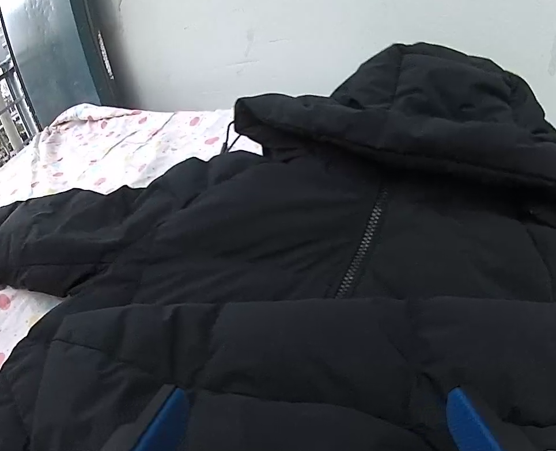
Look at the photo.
farther item, point (500, 230) vs point (494, 25)	Point (494, 25)
Distance (the black hooded puffer jacket @ (380, 258), point (390, 222))	3.0 centimetres
point (57, 226) range from camera	31.9 centimetres
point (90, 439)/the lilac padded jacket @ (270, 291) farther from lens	No lilac padded jacket visible
